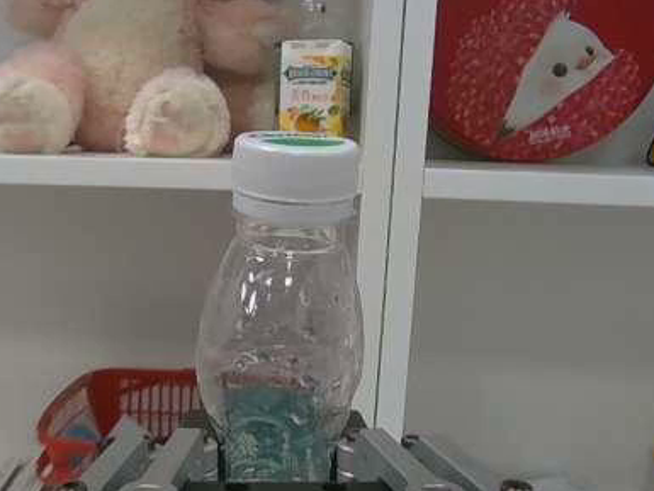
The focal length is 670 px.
Pixel (x=639, y=70) lies at a distance from the pink bear located at (x=145, y=5) of about 15.9 in.
The small carton located at (x=316, y=87) lies at a distance from pixel (x=479, y=378) of about 15.3 in.
Pixel (x=5, y=425) lies at a distance from pixel (x=415, y=97) of about 22.3 in.
